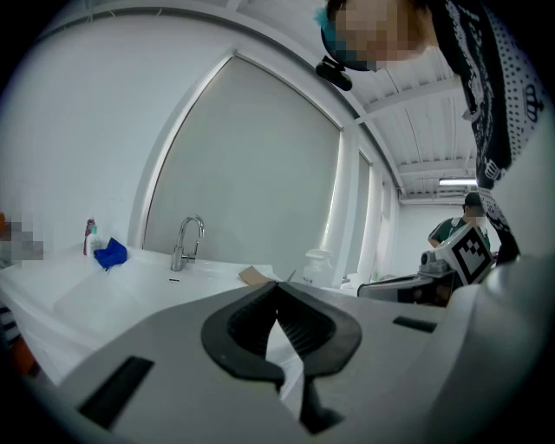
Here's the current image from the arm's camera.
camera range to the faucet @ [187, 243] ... 70.1 centimetres.
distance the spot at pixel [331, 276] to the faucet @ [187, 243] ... 132.8 centimetres.
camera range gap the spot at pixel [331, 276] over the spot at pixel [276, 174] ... 23.4 centimetres.
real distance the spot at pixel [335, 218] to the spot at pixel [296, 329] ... 146.2 centimetres.
